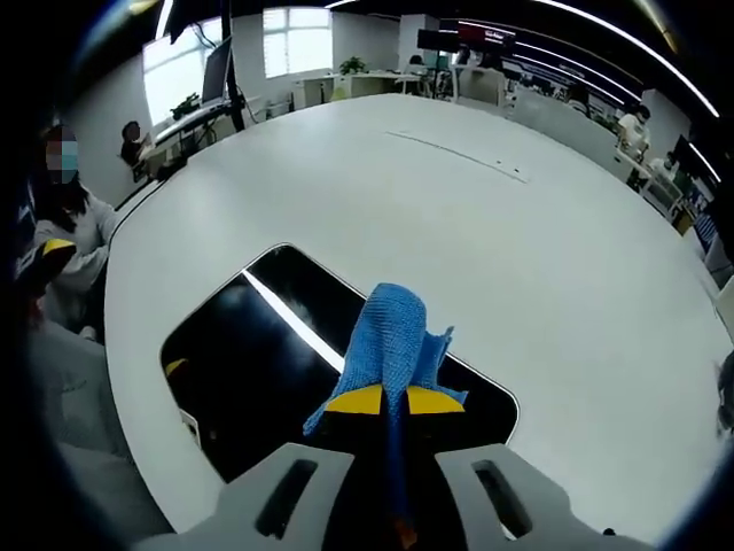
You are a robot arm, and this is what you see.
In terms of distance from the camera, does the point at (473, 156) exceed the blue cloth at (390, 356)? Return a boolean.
true
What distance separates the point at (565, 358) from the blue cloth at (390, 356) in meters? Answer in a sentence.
Taking depth into account, the point at (565, 358) and the blue cloth at (390, 356) are 0.138 m apart.
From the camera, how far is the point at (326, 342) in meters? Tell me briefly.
The point at (326, 342) is at a depth of 0.141 m.
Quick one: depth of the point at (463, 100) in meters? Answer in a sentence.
The estimated depth of the point at (463, 100) from the camera is 1.448 m.
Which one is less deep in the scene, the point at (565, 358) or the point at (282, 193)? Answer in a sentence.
The nearer to the camera, of the point at (565, 358) and the point at (282, 193), is the point at (565, 358).
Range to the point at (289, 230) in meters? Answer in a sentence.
The point at (289, 230) appears at a camera distance of 0.217 m.
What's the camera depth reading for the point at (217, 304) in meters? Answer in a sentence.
Looking through the camera, the point at (217, 304) is about 0.157 m away.
